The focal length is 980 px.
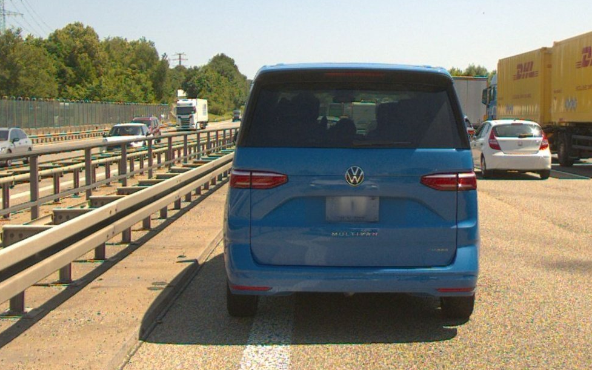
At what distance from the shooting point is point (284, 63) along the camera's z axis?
7241 mm

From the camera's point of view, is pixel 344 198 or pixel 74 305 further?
pixel 74 305

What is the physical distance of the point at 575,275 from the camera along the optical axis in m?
9.52

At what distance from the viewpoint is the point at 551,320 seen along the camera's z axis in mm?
7364

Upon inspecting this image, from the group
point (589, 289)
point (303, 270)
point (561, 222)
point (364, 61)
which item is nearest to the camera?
point (303, 270)

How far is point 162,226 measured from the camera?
41.6 ft

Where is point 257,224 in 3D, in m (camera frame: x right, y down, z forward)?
(-0.26, 0.26, 6.89)

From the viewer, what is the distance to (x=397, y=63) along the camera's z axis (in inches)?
288

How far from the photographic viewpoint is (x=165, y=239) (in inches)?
452

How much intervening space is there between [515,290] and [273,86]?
3.14 m

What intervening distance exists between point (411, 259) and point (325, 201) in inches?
28.2

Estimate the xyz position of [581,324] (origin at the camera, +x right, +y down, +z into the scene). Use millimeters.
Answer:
(2110, 986, 7228)

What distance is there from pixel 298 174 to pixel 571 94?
2567cm

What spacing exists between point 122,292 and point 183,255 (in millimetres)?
2160

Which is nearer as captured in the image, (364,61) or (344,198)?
(344,198)

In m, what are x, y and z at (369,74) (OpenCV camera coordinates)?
(0.52, -0.74, 6.83)

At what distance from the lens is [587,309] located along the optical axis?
7.83m

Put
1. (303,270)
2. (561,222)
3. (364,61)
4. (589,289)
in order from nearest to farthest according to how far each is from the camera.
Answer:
1. (303,270)
2. (364,61)
3. (589,289)
4. (561,222)

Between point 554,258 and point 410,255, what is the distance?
4.31m

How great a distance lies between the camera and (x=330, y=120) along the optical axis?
26.9 feet

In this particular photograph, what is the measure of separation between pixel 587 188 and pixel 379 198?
51.9 ft

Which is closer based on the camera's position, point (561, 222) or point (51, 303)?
point (51, 303)

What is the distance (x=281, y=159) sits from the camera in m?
6.82
